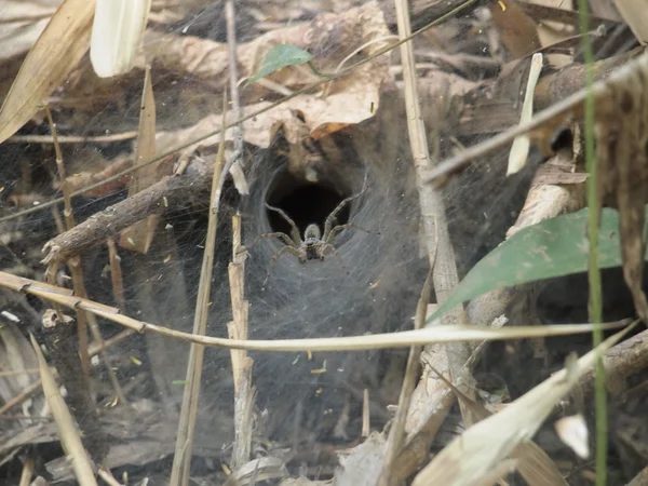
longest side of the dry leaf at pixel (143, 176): 62 millimetres
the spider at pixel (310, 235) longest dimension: 55 millimetres
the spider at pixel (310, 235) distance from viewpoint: 410 millimetres
